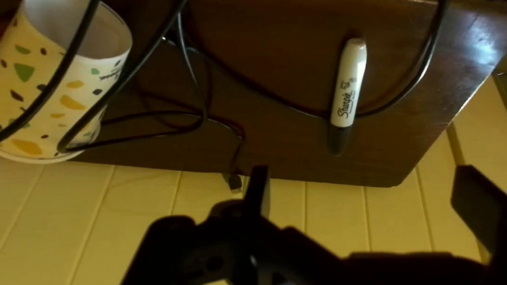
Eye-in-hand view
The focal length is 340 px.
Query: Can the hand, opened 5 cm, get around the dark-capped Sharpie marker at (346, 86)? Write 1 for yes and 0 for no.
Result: 1
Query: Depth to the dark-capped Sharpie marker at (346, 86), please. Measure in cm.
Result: 28 cm
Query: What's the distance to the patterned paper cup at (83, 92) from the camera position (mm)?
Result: 225 mm
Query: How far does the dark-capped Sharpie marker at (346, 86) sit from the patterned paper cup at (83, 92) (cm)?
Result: 19 cm
